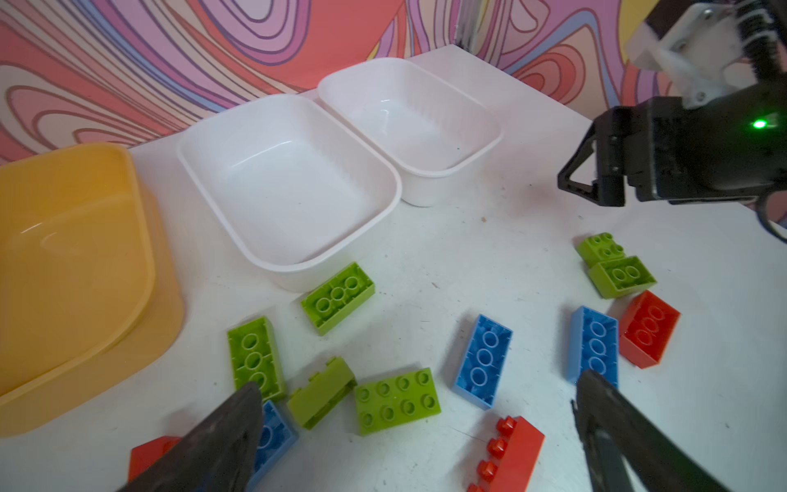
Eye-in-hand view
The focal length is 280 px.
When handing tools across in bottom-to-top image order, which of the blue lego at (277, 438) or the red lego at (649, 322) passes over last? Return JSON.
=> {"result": "the red lego"}
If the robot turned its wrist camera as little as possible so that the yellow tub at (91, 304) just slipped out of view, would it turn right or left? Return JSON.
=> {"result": "right"}
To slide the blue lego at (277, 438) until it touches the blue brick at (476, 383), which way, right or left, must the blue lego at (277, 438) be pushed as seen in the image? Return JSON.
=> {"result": "right"}
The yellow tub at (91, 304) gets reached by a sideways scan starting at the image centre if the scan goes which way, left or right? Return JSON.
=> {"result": "left"}
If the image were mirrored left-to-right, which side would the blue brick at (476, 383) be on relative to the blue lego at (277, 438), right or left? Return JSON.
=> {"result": "left"}
